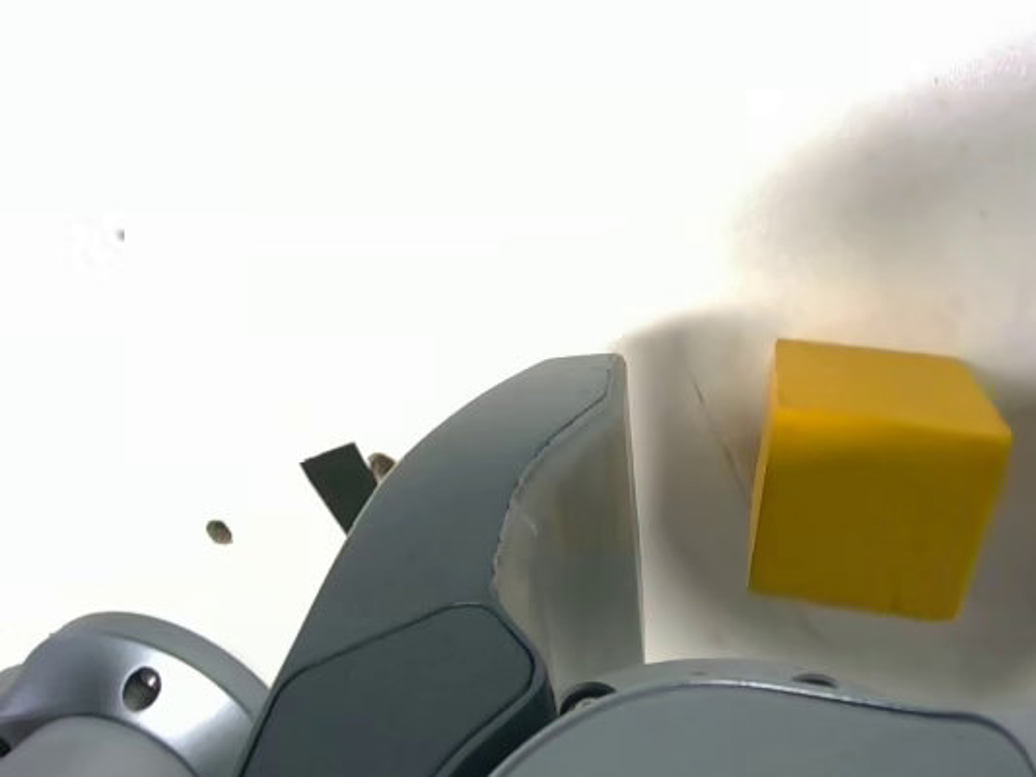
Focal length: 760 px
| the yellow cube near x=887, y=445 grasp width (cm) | 4.1 |
